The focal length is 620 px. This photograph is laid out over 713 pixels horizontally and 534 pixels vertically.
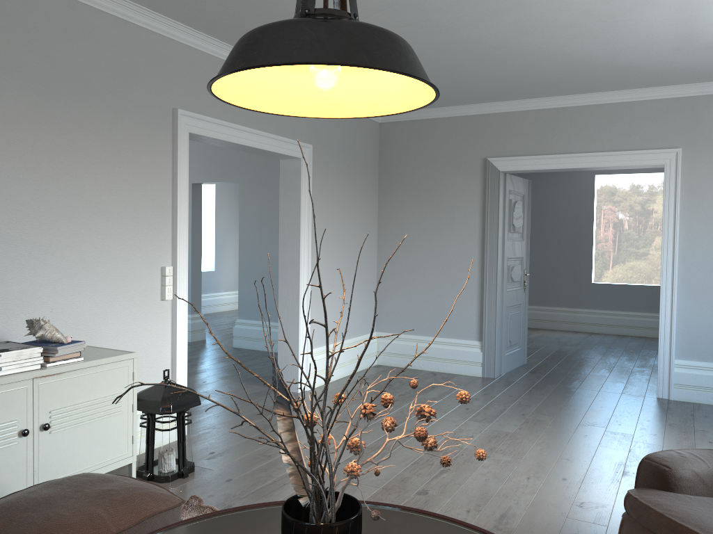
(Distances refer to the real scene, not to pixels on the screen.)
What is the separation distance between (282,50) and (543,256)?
929 cm

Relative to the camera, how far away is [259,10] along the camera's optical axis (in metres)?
3.73

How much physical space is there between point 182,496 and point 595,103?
4791 millimetres

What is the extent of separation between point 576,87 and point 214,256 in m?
7.62

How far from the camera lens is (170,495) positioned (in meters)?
2.26

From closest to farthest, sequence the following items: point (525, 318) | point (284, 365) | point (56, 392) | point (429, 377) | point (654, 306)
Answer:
point (56, 392), point (284, 365), point (429, 377), point (525, 318), point (654, 306)

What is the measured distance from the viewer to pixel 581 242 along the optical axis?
31.5ft

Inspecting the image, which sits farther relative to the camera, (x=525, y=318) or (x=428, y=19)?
(x=525, y=318)

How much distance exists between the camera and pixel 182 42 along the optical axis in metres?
4.10

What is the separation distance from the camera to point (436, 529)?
1.85 meters

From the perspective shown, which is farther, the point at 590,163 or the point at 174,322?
the point at 590,163

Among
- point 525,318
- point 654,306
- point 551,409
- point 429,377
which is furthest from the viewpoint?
point 654,306

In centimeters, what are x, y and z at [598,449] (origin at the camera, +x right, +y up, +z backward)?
(159, -123, -407)

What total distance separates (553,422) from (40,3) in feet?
14.1

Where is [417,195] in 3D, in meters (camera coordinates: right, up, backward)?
(0.65, 0.71, -6.55)

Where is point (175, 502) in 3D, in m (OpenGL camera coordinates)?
(-0.65, -0.87, -2.24)

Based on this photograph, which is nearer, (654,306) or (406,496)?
(406,496)

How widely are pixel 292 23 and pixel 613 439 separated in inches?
158

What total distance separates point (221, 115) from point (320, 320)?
2.17 metres

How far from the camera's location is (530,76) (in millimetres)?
5104

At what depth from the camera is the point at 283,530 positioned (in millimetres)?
1334

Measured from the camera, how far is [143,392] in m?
3.47

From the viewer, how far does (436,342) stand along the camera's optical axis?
6.46 metres
